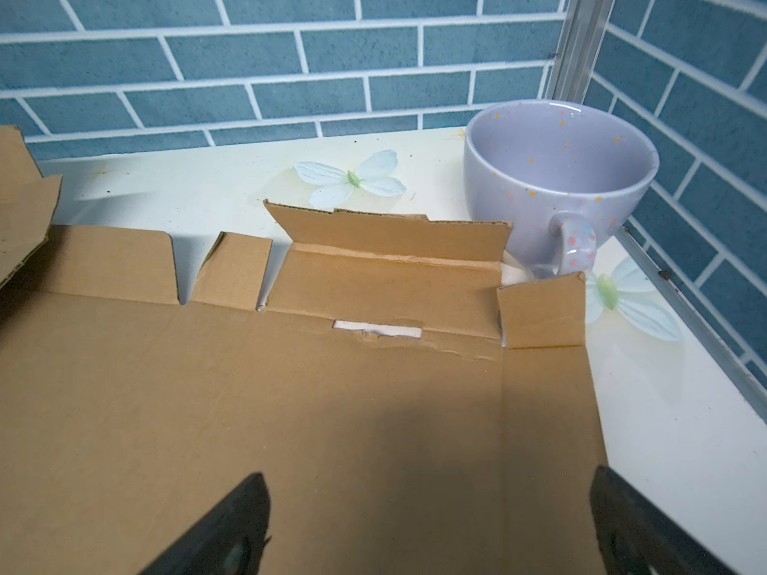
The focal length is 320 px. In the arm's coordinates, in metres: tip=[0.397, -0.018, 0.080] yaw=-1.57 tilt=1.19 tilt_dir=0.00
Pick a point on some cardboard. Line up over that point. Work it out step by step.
Cardboard: pixel (424, 448)
Spot straight below the gripper: (422, 529)
Error right in the image ≈ 0.001 m
Error up in the image ≈ 0.033 m
Image right, in the arm's axes = (cos(yaw), sin(yaw)) = (cos(-1.57), sin(-1.57)) = (0.001, -1.000)
Image up, in the arm's axes = (-sin(yaw), cos(yaw)) = (1.000, 0.001)
Move = error right × image right + error up × image up = 0.001 × (0.001, -1.000) + 0.033 × (1.000, 0.001) = (0.033, -0.001) m
Target = tip + move = (0.397, -0.018) + (0.033, -0.001) = (0.430, -0.019) m
Distance to move = √(0.033² + (-0.001)²) = 0.033 m
Lined up before moving (within 0.02 m)? 0.033 ≥ 0.02, so no
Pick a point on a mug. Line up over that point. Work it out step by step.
Mug: pixel (562, 166)
Spot straight below the gripper: (422, 529)
Error right in the image ≈ 0.110 m
Error up in the image ≈ 0.219 m
Image right, in the arm's axes = (cos(yaw), sin(yaw)) = (cos(-1.57), sin(-1.57)) = (0.001, -1.000)
Image up, in the arm's axes = (-sin(yaw), cos(yaw)) = (1.000, 0.001)
Move = error right × image right + error up × image up = 0.110 × (0.001, -1.000) + 0.219 × (1.000, 0.001) = (0.219, -0.110) m
Target = tip + move = (0.397, -0.018) + (0.219, -0.110) = (0.616, -0.128) m
Distance to move = √(0.219² + (-0.110)²) = 0.245 m
Lined up before moving (within 0.02 m)? 0.245 ≥ 0.02, so no
